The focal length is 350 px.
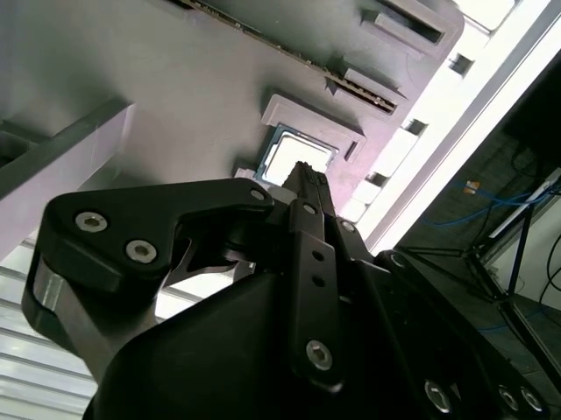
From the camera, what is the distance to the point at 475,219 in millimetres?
1260

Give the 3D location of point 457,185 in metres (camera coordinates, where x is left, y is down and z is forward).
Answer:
(-0.613, -0.077, 1.192)

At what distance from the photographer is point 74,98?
0.194 metres

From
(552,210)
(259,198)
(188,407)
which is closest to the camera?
(188,407)

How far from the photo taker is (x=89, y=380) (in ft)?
1.163

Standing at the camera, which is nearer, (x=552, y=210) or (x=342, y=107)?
(x=342, y=107)

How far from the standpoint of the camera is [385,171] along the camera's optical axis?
224mm

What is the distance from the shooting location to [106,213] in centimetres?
7.9

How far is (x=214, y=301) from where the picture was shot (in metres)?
0.075

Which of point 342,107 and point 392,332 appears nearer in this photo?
point 392,332

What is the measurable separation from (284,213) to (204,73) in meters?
0.106

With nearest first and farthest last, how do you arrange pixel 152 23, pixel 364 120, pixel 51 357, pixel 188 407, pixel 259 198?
pixel 188 407, pixel 259 198, pixel 152 23, pixel 364 120, pixel 51 357

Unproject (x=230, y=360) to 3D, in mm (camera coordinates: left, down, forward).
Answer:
(9, 28, 63)

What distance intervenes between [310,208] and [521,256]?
3.718 feet

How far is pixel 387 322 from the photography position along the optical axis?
0.262ft

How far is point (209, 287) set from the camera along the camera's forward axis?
0.282 metres

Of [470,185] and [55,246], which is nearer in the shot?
[55,246]

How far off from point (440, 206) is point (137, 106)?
1.230 m

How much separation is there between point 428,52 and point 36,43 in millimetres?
197

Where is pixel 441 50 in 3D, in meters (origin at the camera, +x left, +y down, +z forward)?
(-0.074, -0.072, 0.156)

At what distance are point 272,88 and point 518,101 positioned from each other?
111.9 cm

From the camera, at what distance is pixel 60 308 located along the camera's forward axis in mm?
75

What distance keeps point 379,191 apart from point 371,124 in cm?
5.1
